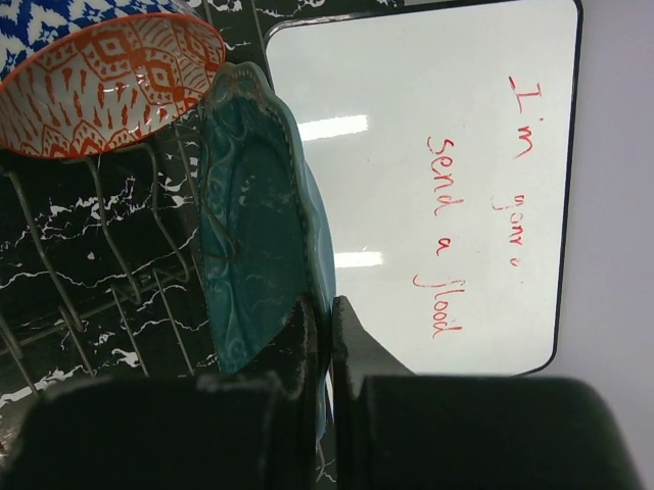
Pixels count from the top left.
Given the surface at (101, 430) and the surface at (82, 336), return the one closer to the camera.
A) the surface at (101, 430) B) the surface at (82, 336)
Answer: A
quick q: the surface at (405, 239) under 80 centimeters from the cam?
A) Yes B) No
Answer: A
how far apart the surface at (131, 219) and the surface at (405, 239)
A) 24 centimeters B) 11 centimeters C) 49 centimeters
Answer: A
